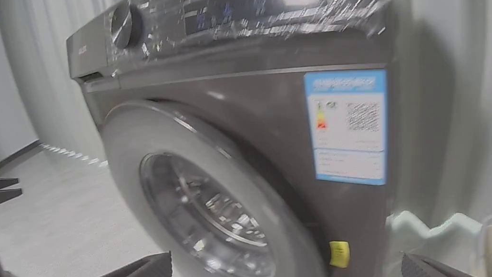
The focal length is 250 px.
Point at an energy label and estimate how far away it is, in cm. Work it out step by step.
Pixel: (345, 102)
Endpoints: (311, 127), (386, 127)
Apparent size = 386 - 311 = 75 px
Actual size ≈ 6.6 cm
Depth = focal length · actual size / apparent size = 250 · 6.6 / 75 = 22.0 cm
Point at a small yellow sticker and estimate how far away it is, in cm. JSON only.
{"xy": [339, 247], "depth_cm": 28.7}
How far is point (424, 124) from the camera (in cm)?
72.1
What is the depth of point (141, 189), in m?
0.454
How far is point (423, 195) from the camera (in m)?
0.805
